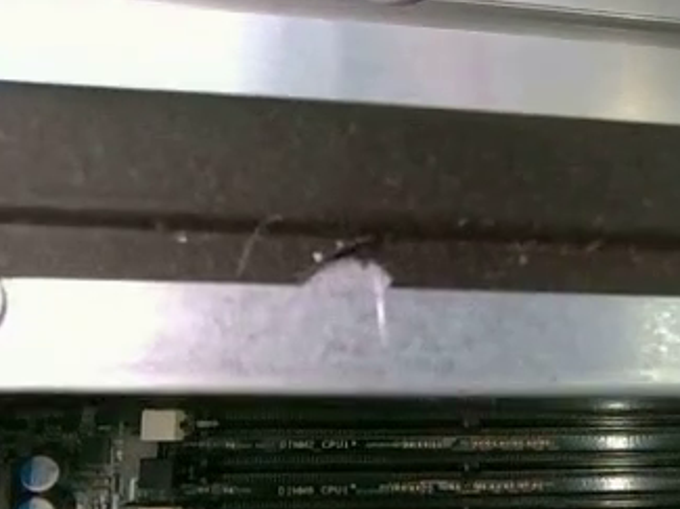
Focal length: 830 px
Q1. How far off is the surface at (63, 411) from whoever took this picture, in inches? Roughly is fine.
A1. 8 inches.

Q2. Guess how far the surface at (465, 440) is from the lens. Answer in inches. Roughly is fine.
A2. 8 inches.

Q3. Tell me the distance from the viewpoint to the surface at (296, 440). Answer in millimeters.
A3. 199 millimeters.

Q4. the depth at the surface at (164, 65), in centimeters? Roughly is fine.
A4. 24 centimeters.

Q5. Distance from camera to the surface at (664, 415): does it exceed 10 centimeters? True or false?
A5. True.

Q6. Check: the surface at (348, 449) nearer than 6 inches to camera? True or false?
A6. False.

